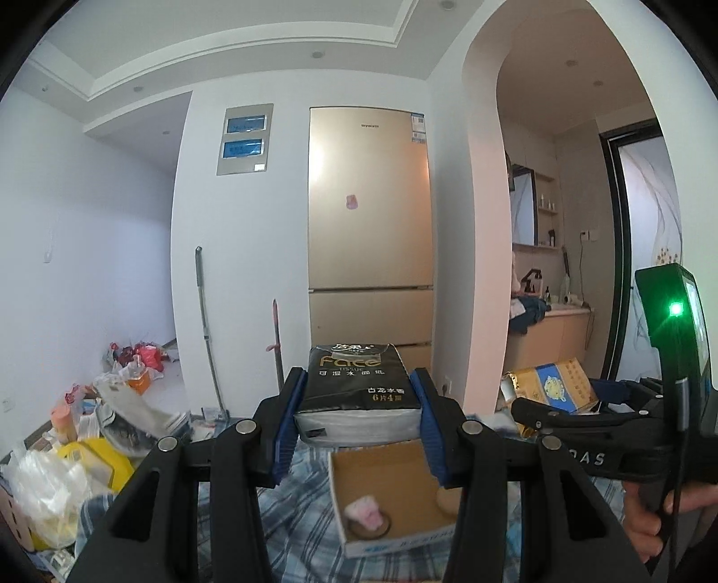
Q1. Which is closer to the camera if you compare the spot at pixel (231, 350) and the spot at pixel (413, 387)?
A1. the spot at pixel (413, 387)

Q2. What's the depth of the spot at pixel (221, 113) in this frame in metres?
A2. roughly 1.36m

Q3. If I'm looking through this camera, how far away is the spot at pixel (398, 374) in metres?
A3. roughly 0.11m

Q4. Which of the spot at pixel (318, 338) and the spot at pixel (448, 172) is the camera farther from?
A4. the spot at pixel (448, 172)

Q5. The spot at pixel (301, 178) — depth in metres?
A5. roughly 1.52m

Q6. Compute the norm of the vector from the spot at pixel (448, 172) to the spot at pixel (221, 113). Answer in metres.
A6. roughly 1.55m

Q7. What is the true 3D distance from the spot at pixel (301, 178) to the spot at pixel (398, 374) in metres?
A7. roughly 1.65m

